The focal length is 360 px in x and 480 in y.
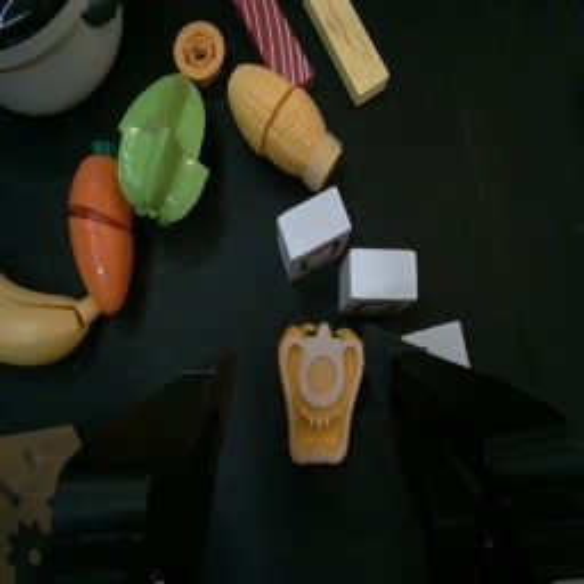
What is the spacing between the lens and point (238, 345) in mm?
196

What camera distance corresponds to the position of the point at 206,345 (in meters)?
0.195

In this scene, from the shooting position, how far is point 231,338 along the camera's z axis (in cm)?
19.6

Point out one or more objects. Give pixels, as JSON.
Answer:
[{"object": "orange toy", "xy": [318, 395]}]
